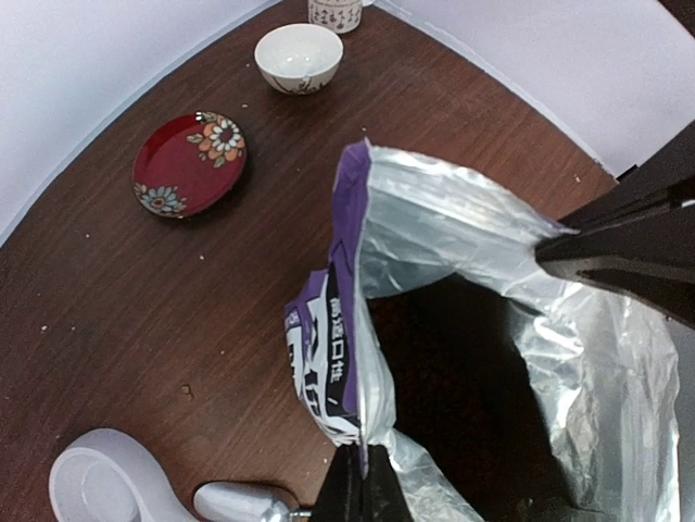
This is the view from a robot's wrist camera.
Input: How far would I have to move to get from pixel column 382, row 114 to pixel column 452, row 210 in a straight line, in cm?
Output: 41.4
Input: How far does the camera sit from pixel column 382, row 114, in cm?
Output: 47.8
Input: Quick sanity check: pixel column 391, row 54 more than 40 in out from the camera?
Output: nope
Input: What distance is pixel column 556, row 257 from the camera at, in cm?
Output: 10.5
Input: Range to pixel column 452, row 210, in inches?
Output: 4.5
